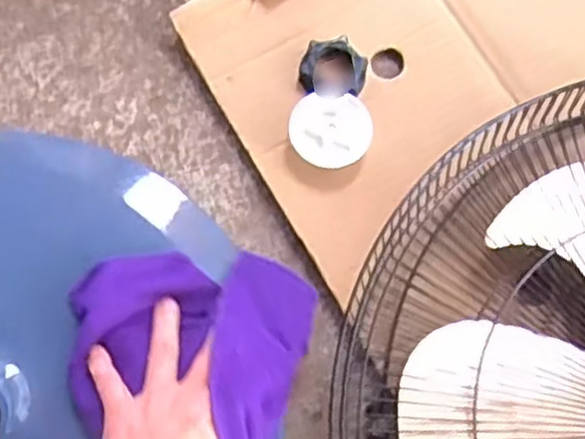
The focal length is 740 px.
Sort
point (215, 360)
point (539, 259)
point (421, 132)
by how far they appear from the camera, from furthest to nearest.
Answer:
point (421, 132) → point (539, 259) → point (215, 360)

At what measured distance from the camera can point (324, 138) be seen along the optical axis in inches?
23.29

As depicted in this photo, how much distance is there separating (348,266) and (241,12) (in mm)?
230

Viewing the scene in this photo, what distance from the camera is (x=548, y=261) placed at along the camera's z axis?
0.54 meters

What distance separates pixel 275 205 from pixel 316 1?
0.576 feet

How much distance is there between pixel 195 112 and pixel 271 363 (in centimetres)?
22.5

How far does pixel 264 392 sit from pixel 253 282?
7.9 centimetres

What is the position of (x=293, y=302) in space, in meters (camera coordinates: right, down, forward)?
(0.001, 0.061, 0.542)

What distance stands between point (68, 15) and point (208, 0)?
12.6 cm

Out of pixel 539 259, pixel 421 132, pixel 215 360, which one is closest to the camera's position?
pixel 215 360

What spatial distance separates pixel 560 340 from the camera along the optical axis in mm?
534

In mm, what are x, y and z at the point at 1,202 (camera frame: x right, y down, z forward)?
(-274, -17, 703)

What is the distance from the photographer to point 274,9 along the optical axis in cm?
61.7

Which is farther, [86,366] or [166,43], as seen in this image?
[166,43]

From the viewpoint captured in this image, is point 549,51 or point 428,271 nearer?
point 428,271

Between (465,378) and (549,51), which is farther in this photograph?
(549,51)

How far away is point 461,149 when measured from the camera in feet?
1.82

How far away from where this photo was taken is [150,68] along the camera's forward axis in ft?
2.05

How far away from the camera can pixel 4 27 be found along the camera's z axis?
0.63 m

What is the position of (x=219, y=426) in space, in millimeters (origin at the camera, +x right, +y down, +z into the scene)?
(-44, 126, 456)

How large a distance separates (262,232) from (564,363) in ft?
0.81

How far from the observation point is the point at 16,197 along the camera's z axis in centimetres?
71.0

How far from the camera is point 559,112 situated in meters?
0.55
